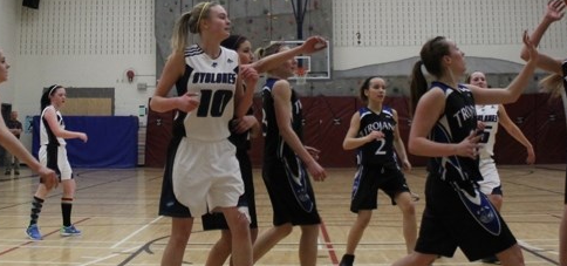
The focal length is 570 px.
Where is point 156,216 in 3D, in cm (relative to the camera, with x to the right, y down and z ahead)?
(-179, 117, 810)

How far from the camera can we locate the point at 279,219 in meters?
3.57

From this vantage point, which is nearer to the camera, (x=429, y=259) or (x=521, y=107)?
(x=429, y=259)

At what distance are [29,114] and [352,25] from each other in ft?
40.0

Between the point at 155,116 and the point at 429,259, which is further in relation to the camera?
the point at 155,116

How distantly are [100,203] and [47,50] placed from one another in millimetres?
12975

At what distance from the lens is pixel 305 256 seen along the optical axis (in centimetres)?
360

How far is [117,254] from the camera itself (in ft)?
17.7

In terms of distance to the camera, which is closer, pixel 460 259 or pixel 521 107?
pixel 460 259

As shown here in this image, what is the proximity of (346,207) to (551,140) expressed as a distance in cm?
1381

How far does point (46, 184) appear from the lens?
2.76 metres

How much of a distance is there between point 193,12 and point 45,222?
18.2 ft

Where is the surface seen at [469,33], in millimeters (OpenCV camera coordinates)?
(6684, -3587, 20467)

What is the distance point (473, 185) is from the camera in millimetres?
2707

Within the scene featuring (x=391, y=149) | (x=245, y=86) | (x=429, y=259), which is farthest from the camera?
(x=391, y=149)

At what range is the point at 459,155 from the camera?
100.0 inches

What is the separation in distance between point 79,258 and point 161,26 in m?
16.1

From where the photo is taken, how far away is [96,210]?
29.1 ft

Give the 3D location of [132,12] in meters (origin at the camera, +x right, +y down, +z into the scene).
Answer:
(-5.49, -4.41, 20.73)

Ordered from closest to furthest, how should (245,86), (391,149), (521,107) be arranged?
(245,86) → (391,149) → (521,107)

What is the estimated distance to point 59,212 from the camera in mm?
8656

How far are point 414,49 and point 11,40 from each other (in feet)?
47.7

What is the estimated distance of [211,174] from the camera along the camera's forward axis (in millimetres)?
3007
